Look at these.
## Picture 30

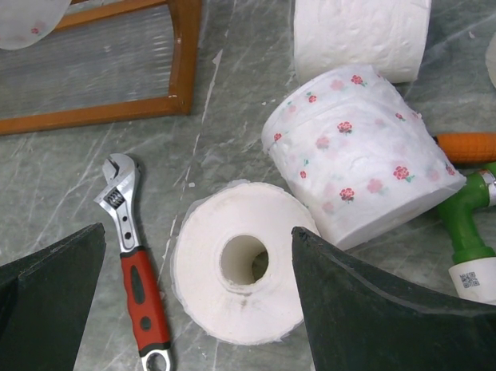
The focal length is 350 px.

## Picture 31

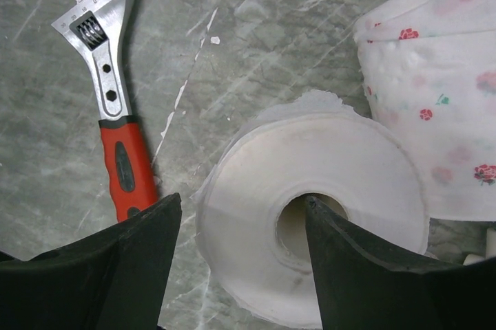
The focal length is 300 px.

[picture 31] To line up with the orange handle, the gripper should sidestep left.
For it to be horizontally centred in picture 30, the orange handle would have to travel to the left.
